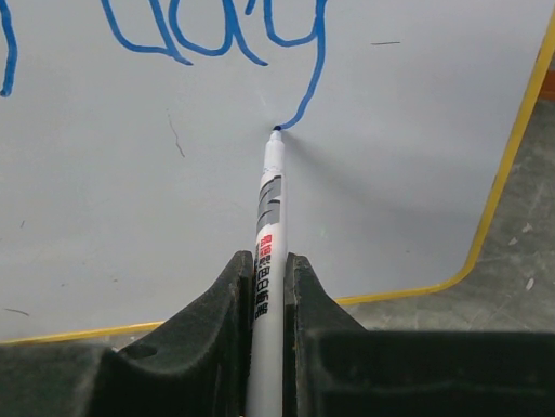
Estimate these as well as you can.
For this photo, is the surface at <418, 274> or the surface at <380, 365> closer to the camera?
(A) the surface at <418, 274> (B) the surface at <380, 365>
(B) the surface at <380, 365>
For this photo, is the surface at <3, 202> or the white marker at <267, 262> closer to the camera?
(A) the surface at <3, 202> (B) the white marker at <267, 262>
(B) the white marker at <267, 262>
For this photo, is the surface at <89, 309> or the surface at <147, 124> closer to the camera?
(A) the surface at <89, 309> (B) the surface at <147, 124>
(B) the surface at <147, 124>
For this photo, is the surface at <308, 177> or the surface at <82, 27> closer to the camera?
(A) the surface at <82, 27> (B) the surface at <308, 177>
(A) the surface at <82, 27>
